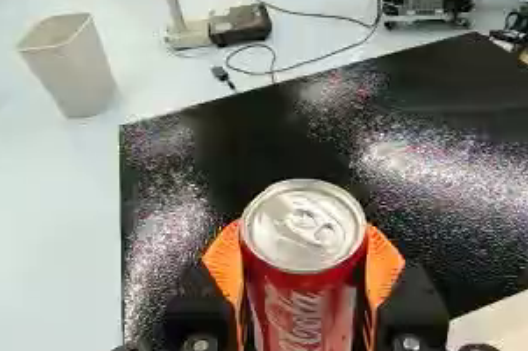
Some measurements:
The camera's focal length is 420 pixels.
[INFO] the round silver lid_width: 6 cm.
